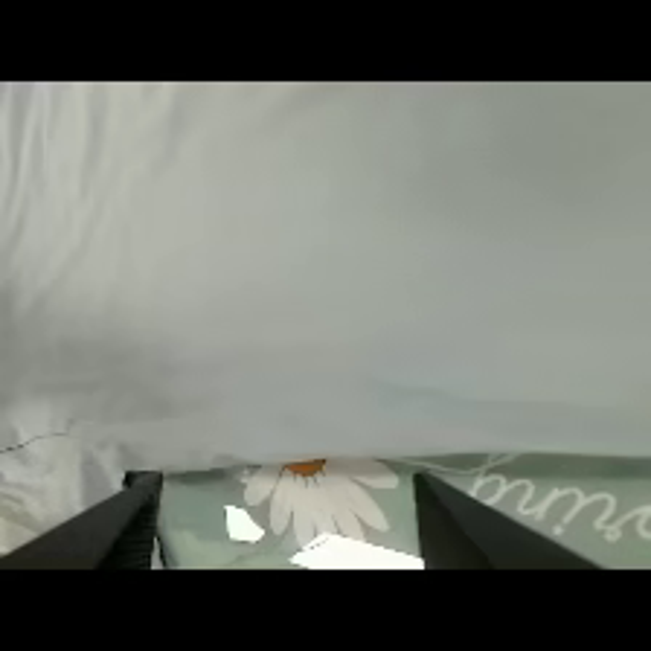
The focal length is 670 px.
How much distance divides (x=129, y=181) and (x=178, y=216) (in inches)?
1.84

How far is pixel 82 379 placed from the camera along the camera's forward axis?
18.82 inches

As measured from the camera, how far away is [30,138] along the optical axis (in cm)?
45.0

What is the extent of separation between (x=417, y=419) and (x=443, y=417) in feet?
0.044

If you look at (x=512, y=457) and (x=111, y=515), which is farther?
(x=512, y=457)

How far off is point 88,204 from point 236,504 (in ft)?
0.692

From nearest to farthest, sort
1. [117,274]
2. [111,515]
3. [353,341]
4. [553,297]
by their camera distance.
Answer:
[111,515] < [553,297] < [353,341] < [117,274]

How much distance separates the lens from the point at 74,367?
0.482 meters

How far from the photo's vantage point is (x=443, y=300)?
0.880 feet

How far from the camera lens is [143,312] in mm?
410

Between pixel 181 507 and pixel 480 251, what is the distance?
258mm

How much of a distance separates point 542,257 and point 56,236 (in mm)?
337

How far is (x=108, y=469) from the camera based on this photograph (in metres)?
0.460

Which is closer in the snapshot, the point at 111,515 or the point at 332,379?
the point at 111,515

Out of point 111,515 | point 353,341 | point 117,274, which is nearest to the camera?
point 111,515

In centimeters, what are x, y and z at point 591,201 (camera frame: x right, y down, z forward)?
(10.3, -5.4, 22.2)

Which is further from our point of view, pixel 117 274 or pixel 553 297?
pixel 117 274

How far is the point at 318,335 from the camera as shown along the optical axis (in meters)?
0.317

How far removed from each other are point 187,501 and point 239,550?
0.049 metres

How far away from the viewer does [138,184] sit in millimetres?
386

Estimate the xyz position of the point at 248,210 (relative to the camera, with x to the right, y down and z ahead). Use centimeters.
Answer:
(-1.7, -7.6, 33.2)

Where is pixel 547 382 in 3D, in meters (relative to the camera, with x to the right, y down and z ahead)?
(0.097, 0.007, 0.245)

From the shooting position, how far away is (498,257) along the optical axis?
0.814 ft
